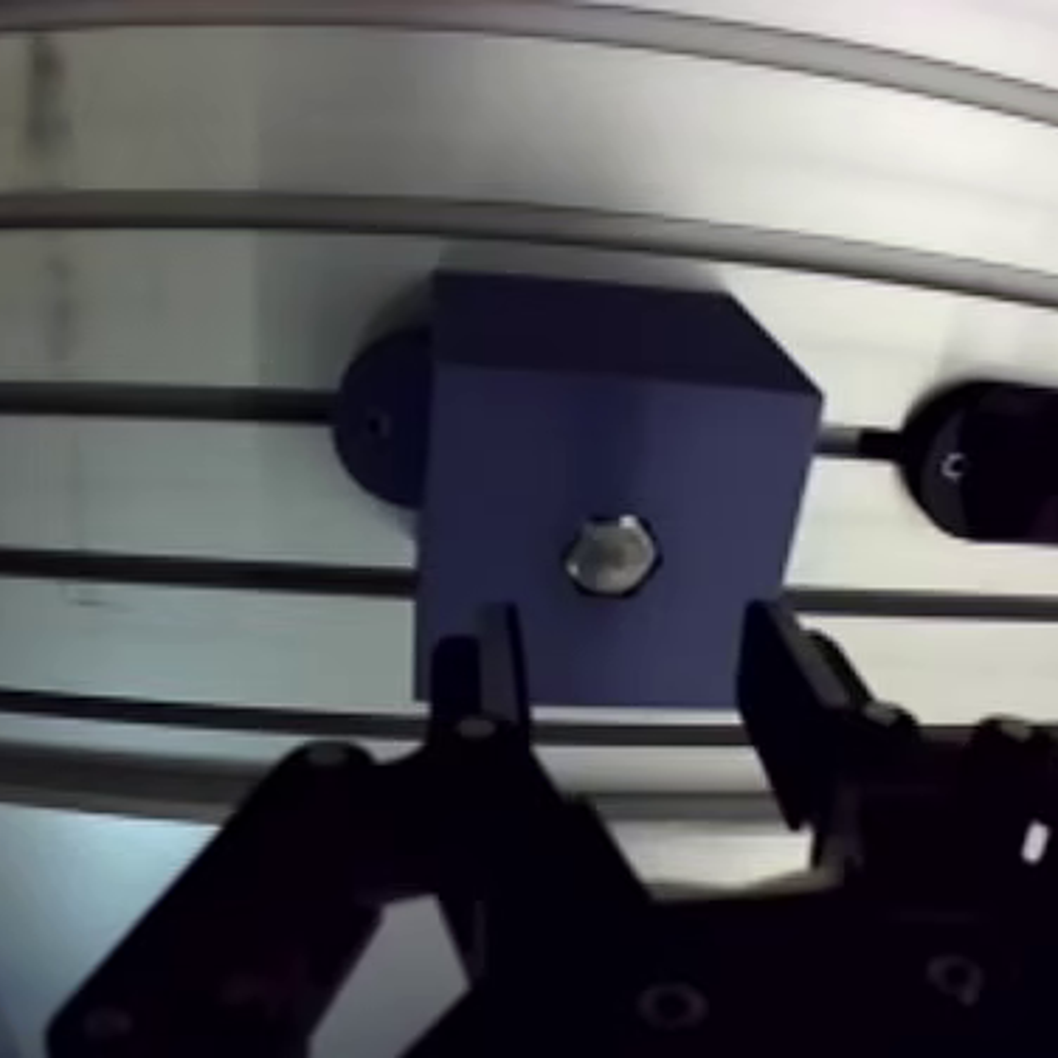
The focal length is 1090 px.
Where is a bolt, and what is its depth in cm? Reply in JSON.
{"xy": [612, 561], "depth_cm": 21.1}
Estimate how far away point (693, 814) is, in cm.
33.3
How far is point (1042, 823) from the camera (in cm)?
11.6
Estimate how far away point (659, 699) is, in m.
0.228
